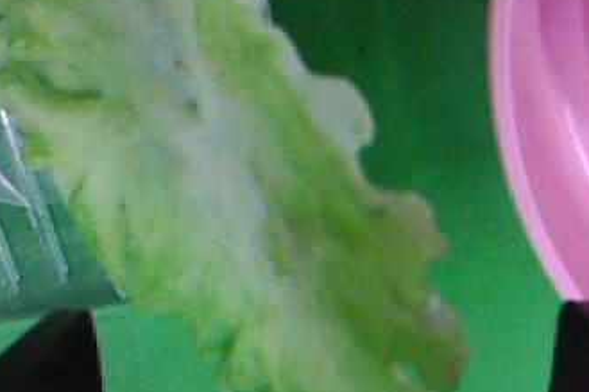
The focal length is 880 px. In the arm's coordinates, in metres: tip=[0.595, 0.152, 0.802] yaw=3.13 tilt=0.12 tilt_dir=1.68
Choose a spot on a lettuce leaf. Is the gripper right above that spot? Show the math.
Lettuce leaf: pixel (201, 153)
Going straight down, the gripper lands at: (320, 351)
Offset right in the image ≈ -0.020 m
Offset up in the image ≈ 0.010 m
Image right, in the arm's axes = (cos(yaw), sin(yaw)) = (cos(3.13), sin(3.13)) = (-1.000, 0.012)
Image up, in the arm's axes = (-sin(yaw), cos(yaw)) = (-0.012, -1.000)
Move = offset right * image right + offset up * image up = -0.020 * (-1.000, 0.012) + 0.010 * (-0.012, -1.000) = (0.020, -0.010) m
New position = tip + move = (0.595, 0.152) + (0.020, -0.010) = (0.615, 0.142) m
Distance to move = sqrt(0.020^2 + (-0.010)^2) = 0.022 m
Lined up (within 0.02 m)? 0.022 >= 0.02, so no
